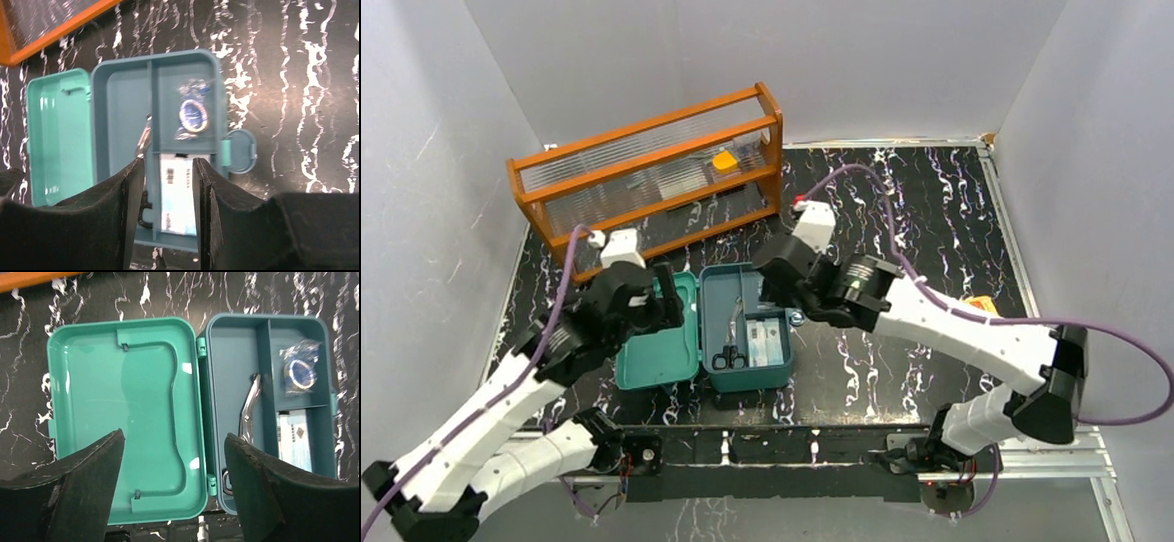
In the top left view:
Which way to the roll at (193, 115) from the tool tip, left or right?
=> right
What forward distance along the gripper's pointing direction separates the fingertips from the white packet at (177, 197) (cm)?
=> 3.0 cm
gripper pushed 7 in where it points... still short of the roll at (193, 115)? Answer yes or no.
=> no
